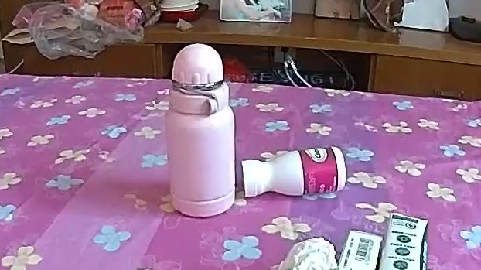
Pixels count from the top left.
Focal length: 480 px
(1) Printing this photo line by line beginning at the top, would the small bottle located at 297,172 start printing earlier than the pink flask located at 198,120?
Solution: No.
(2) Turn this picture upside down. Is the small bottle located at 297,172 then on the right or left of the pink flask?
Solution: Left.
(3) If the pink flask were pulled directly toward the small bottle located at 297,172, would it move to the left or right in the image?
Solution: Right.
